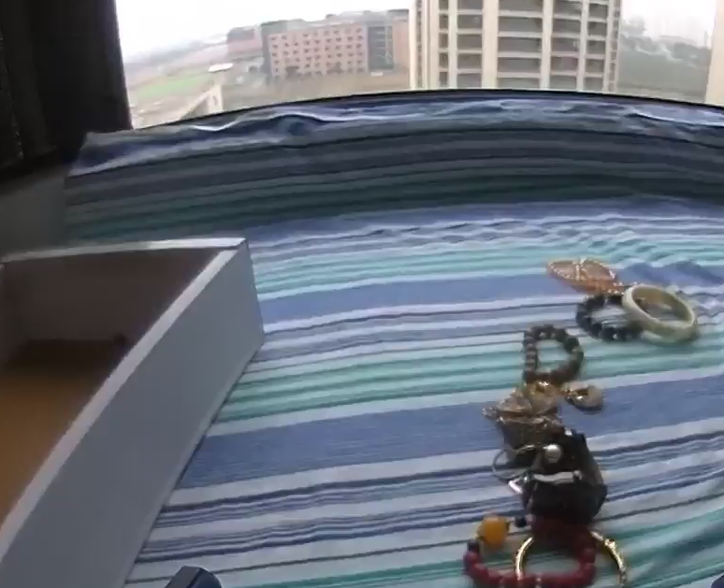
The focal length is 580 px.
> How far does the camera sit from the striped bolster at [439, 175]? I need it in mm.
782
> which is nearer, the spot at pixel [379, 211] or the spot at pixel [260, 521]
spot at pixel [260, 521]
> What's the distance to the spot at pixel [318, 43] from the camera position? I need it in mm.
873
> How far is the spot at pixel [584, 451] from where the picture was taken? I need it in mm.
338
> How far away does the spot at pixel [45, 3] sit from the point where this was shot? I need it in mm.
759
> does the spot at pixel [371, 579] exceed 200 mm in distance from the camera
yes
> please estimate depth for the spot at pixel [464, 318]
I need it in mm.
527
